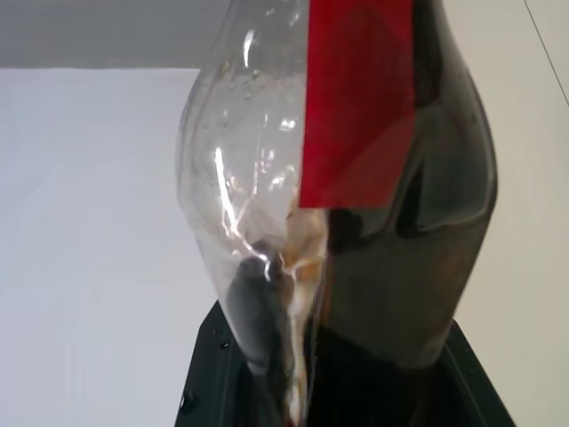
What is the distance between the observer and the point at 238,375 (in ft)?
0.21

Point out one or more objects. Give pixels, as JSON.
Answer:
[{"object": "red label", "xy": [356, 98]}, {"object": "bottle", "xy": [356, 177]}]

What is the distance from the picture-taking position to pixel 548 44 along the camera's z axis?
0.34 m

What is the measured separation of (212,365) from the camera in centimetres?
6.6

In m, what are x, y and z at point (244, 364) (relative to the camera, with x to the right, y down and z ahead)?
(-0.008, 0.029, 0.067)

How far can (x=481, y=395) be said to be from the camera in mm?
63

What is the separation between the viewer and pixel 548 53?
33.3cm

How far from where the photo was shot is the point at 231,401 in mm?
61

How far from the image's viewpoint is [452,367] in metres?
0.07

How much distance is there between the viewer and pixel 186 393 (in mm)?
63
